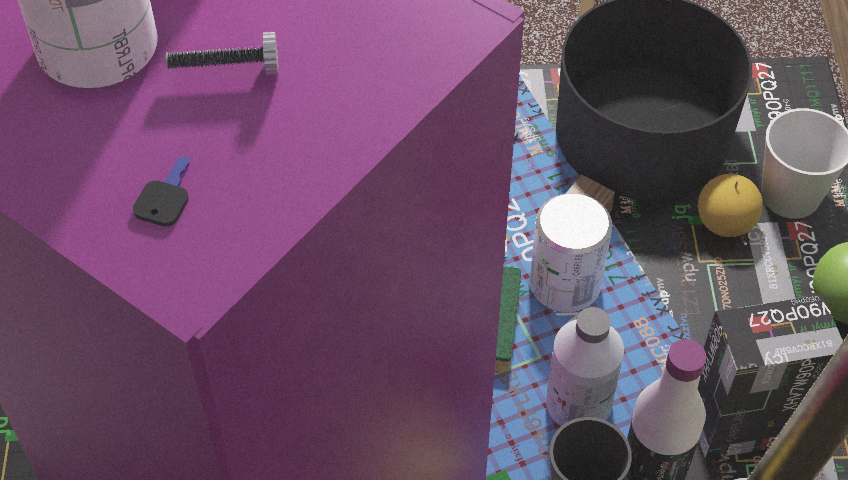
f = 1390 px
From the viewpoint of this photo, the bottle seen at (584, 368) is 1.25 metres away.
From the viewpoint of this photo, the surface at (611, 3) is 1.51 metres away.
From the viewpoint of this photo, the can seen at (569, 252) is 1.32 metres away.
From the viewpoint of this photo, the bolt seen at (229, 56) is 0.77 metres away.
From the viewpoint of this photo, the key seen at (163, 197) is 0.73 metres away.
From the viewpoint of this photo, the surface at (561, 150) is 1.53 metres away.
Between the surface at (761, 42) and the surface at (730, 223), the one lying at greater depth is the surface at (761, 42).
